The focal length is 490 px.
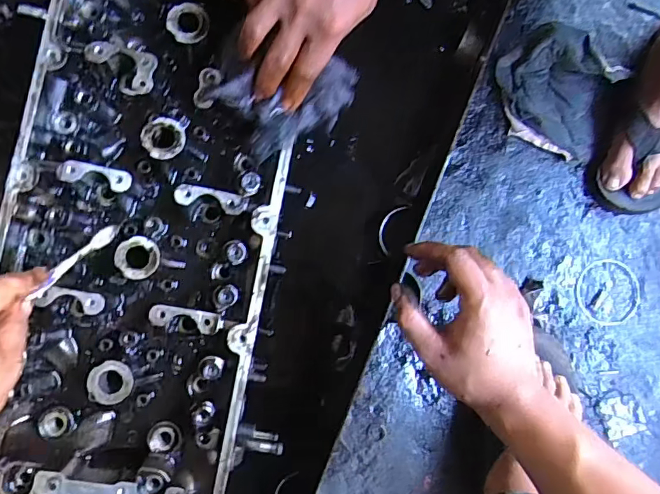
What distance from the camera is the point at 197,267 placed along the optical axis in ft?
1.511

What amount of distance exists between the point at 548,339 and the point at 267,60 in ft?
1.369

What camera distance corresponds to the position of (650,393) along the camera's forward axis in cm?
57.5

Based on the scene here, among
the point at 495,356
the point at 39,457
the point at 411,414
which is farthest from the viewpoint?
the point at 411,414

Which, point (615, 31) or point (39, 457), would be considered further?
point (615, 31)

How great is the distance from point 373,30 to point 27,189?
409 millimetres

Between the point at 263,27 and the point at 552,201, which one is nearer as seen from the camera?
the point at 263,27

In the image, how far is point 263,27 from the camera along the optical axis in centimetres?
37.4

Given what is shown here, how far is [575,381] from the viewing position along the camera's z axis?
0.557 m

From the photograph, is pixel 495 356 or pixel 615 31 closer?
pixel 495 356

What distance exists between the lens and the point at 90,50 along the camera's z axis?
417 mm

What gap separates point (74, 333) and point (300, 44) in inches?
12.63

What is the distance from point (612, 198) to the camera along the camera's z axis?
57.3 centimetres

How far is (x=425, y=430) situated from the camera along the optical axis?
556mm

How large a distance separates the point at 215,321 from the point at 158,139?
0.171 m

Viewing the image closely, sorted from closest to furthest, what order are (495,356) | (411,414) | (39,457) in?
1. (495,356)
2. (39,457)
3. (411,414)

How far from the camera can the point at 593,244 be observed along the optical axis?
1.898 feet

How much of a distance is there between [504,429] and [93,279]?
366 millimetres

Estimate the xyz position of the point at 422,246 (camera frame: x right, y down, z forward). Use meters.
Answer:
(0.072, -0.001, 0.383)

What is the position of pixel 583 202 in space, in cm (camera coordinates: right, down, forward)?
(29.8, -5.2, 57.7)

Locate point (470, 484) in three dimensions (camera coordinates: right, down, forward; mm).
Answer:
(158, 267, 555)

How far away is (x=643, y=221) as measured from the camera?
0.579 metres

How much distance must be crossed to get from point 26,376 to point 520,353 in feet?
1.358
